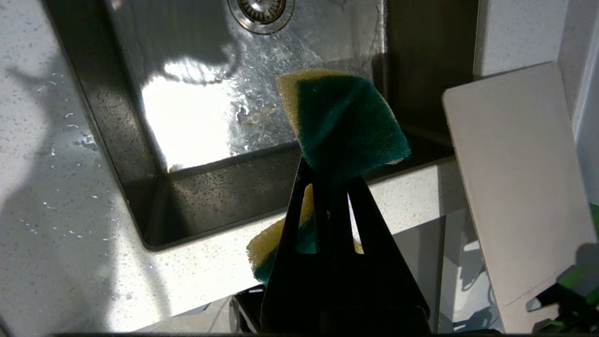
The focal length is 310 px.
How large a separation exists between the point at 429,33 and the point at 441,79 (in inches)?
3.17

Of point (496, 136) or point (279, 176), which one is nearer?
point (496, 136)

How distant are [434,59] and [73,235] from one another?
22.34 inches

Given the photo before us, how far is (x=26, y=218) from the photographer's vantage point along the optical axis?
30.0 centimetres

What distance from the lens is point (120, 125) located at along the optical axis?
38.4 cm

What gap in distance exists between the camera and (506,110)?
416mm

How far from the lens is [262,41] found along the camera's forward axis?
0.528m

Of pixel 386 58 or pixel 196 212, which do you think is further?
pixel 386 58

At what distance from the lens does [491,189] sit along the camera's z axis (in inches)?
15.96

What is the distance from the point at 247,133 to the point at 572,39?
541 mm

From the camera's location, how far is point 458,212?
1.776 ft

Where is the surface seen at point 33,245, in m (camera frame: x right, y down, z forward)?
(-0.273, 0.074, 0.310)

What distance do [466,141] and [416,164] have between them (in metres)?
0.093

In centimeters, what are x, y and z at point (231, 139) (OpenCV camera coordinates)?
(-12.3, -6.3, 56.1)

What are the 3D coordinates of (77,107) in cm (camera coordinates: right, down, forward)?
(-20.9, -6.3, 28.5)

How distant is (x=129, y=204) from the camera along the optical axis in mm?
343

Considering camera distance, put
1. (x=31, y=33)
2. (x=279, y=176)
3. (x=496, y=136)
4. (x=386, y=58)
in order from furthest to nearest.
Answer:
(x=386, y=58) > (x=279, y=176) > (x=496, y=136) > (x=31, y=33)

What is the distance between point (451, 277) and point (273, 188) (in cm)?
43.3

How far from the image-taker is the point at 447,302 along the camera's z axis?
654 mm

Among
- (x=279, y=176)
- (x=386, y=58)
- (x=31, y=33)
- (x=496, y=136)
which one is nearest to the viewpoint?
(x=31, y=33)

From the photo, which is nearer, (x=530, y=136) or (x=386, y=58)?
(x=530, y=136)

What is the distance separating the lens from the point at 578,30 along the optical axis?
44.8 cm

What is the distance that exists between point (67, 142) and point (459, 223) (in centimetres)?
59.5
